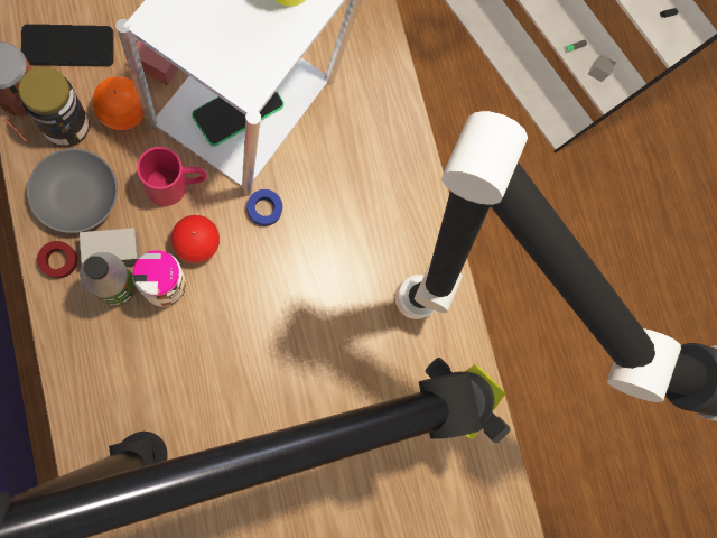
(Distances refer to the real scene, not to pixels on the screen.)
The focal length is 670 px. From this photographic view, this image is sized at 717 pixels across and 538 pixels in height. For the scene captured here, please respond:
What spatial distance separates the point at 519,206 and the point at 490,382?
0.397 meters

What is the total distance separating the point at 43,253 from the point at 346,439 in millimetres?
622

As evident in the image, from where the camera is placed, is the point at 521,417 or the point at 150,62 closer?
the point at 150,62

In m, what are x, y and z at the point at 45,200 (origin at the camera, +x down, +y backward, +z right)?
(-0.108, -1.019, -0.489)

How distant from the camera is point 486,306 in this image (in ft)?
7.002

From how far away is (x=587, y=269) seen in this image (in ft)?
2.002

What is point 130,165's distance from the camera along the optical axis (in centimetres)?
106.4

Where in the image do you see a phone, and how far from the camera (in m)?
(67, 45), 1.069 m

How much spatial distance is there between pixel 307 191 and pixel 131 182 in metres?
0.286

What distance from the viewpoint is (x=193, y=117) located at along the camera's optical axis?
1.078m

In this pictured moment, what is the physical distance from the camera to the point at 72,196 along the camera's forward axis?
1.034 meters

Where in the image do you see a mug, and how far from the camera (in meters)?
(164, 173), 1.068 meters

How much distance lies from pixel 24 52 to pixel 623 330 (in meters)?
0.978

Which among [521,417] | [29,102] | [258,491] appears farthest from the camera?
[521,417]

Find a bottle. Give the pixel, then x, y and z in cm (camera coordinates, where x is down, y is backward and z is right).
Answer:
(108,278), at (1.3, -88.4, -33.7)

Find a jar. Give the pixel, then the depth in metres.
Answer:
[159, 278], 0.919 metres

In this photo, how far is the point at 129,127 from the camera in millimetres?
1039

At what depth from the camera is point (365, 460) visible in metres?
1.056

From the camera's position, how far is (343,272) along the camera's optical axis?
110.0 centimetres

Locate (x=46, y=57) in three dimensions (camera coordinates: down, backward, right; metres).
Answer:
(-0.343, -1.059, -0.506)

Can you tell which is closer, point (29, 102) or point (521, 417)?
point (29, 102)
